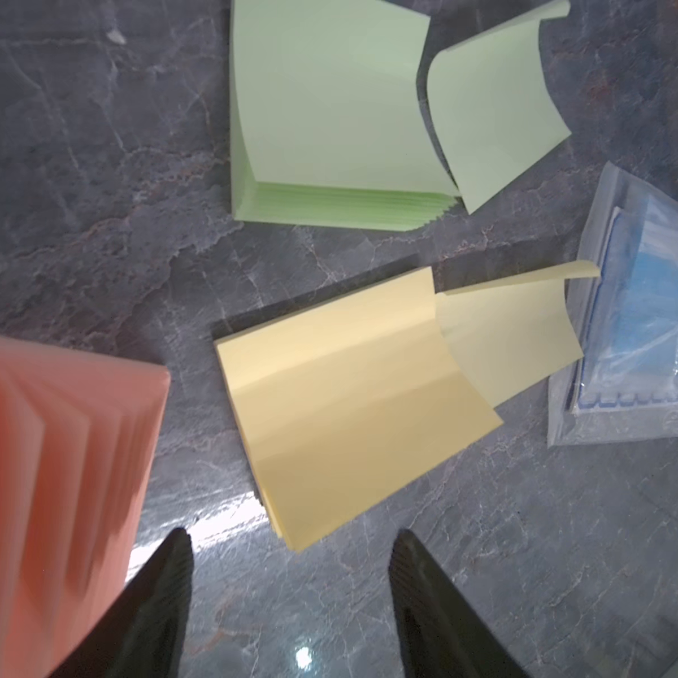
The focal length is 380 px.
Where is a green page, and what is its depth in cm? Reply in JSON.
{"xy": [497, 135], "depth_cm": 17.8}
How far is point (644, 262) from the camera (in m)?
0.230
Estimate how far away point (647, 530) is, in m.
0.316
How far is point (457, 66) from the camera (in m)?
0.163
